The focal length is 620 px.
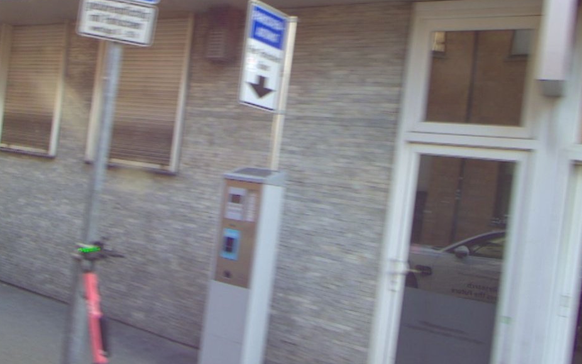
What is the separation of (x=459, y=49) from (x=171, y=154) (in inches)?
111

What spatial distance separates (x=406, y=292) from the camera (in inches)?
193

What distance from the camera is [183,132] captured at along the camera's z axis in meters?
5.92

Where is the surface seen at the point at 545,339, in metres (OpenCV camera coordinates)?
(1.70, 1.03, 4.47)

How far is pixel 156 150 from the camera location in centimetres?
619

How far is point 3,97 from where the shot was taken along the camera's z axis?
747cm

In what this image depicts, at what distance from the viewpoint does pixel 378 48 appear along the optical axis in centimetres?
504

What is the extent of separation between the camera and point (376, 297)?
492 centimetres

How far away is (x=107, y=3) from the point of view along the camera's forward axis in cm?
338

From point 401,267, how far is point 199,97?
7.89 feet

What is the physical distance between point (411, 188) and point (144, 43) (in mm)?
2434

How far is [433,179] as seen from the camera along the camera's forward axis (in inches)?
192

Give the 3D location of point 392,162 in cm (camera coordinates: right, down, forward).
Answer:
(77, -15, 495)

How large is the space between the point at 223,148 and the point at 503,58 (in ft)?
7.82

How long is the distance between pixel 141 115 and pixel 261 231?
2.40 meters

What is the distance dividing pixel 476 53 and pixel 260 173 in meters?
1.88

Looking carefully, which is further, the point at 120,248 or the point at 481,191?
the point at 120,248

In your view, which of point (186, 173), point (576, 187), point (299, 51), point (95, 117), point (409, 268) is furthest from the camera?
point (95, 117)

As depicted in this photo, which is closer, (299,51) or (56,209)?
(299,51)

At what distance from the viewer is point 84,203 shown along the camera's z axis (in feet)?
21.4

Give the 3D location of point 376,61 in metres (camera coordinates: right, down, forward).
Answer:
(0.66, -0.92, 5.04)

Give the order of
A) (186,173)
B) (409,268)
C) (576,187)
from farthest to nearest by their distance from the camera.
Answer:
(186,173) → (409,268) → (576,187)

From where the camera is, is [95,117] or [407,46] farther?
[95,117]
